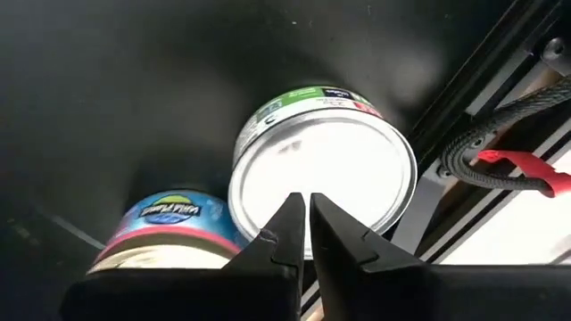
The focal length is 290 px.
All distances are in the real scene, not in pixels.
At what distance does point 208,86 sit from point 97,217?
0.113 meters

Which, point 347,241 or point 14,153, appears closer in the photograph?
point 347,241

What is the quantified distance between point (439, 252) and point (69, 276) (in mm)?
270

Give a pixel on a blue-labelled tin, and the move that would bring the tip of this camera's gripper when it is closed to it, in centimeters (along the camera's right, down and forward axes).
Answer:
(169, 233), offset (-6.7, 1.8, 3.4)

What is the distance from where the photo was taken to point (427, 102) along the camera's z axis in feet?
0.505

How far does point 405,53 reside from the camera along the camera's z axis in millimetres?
139

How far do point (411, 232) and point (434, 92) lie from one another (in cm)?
8.6

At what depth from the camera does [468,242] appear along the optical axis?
0.213 m

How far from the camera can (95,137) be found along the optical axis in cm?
14.9

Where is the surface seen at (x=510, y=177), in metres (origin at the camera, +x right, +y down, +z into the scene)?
(0.133, 0.011, 0.168)

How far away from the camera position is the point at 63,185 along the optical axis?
0.535 ft

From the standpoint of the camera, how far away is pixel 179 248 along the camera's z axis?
0.140 meters

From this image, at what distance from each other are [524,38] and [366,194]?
4.03 inches

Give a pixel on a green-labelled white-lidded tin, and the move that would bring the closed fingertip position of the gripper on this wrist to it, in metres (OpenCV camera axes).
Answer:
(322, 169), offset (0.007, -0.014, 0.025)

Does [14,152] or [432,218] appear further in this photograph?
[432,218]

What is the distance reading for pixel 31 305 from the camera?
221 mm

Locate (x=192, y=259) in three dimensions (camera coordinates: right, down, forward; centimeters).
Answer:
(-4.4, 4.9, 14.0)

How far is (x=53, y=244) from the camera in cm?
18.8

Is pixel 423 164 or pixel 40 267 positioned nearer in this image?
pixel 423 164

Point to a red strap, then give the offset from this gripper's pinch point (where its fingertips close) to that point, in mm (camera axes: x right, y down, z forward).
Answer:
(533, 168), offset (133, -13, 56)
